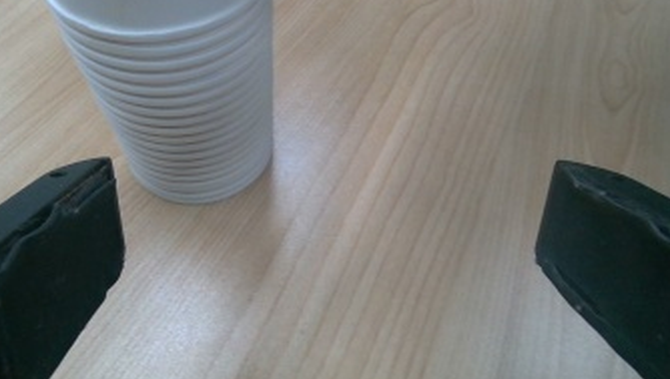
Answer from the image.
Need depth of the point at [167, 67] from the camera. 128 millimeters
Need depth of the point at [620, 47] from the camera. 291 millimeters
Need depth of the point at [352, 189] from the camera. 213 millimeters
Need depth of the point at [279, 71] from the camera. 248 millimeters
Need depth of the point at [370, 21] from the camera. 278 millimeters
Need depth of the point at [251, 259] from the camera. 189 millimeters
